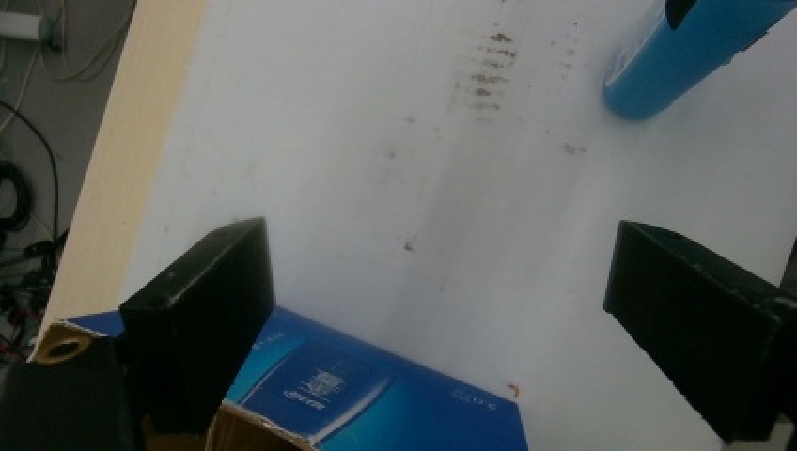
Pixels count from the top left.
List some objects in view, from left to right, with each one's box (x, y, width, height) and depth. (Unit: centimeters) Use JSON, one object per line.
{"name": "black cable", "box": [0, 162, 32, 69], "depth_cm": 122.8}
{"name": "blue cardboard box", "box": [70, 306, 458, 145], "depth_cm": 22.3}
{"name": "blue cup", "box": [603, 0, 194, 120], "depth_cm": 20.1}

